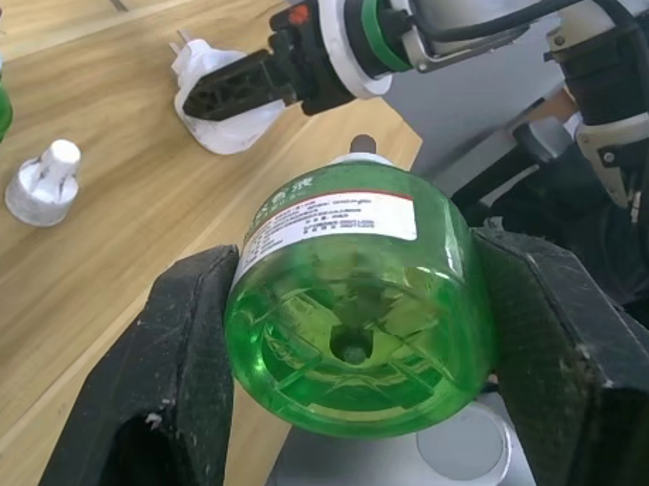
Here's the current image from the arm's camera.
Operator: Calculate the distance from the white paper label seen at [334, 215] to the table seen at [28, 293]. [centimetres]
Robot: 20.3 centimetres
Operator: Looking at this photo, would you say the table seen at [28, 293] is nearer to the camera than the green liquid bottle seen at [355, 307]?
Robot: no
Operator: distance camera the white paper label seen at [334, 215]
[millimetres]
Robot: 86 millimetres
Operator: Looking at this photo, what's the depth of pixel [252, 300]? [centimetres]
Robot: 8.6 centimetres
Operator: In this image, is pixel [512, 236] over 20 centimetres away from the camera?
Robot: no
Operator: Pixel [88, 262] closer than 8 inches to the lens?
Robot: no
